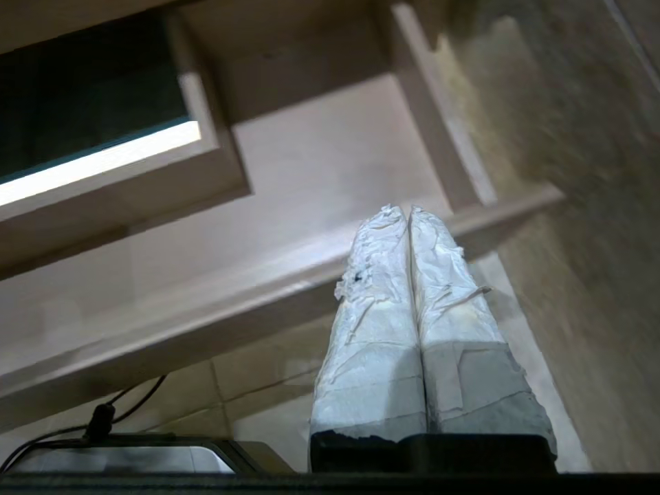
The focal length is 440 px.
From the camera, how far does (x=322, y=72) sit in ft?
2.179

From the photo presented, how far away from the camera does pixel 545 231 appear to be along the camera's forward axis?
1.974 ft

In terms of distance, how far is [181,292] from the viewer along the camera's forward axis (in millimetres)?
612

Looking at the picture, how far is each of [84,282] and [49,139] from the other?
0.265 meters

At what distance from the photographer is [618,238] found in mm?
439

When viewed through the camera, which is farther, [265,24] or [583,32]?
[265,24]

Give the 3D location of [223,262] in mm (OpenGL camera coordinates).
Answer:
(-141, -20, -615)

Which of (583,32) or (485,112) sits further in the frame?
(485,112)

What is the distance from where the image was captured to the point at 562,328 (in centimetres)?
65.2

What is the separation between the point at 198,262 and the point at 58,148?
1.052 feet

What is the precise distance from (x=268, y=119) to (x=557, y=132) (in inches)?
15.38

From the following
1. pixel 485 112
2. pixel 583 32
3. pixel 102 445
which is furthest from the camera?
pixel 485 112

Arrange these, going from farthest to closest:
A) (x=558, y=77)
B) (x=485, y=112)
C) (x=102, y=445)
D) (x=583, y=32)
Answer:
(x=485, y=112)
(x=102, y=445)
(x=558, y=77)
(x=583, y=32)

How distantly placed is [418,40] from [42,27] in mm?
416

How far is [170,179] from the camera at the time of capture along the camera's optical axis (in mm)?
555

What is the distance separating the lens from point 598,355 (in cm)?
56.8

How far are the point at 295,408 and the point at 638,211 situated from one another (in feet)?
2.073

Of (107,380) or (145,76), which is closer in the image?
(107,380)

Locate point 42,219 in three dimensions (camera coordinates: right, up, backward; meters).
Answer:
(-0.339, 0.033, -0.555)

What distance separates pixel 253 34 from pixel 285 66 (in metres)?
0.061

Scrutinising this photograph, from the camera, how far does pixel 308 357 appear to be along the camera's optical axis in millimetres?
826

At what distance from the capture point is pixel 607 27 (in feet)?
1.164

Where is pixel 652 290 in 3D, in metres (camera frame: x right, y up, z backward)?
(0.320, -0.043, -0.412)
